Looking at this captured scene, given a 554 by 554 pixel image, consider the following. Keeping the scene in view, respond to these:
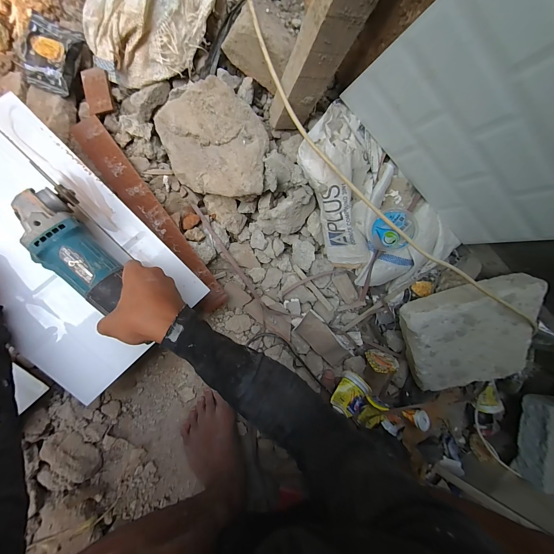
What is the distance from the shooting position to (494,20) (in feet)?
0.813

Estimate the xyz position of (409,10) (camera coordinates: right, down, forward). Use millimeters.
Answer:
(155, -311, 295)

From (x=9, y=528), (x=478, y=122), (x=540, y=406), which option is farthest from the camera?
(x=540, y=406)

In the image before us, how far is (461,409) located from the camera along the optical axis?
0.766 meters

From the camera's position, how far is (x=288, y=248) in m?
0.572

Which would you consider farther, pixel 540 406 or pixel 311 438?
pixel 540 406

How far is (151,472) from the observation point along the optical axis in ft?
1.665

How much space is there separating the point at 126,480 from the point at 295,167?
0.648 meters

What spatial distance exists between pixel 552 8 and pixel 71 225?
1.776ft

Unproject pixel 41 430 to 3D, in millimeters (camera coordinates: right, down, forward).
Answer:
(-394, 255, 441)

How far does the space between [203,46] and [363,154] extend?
0.321 m

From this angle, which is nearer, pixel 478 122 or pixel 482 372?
pixel 478 122

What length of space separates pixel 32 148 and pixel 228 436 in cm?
58.5

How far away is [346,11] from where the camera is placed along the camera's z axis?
10.93 inches

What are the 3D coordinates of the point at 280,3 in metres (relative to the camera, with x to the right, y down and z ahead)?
(0.006, -0.443, 0.408)

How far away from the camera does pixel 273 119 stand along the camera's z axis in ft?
1.503

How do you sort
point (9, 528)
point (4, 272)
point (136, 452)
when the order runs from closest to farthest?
point (9, 528), point (4, 272), point (136, 452)

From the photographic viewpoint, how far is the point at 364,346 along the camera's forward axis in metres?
0.646

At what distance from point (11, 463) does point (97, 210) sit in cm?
33.0

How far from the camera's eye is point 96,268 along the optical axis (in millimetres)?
333

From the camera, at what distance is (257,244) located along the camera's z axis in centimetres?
52.1

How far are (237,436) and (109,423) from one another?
24.2cm
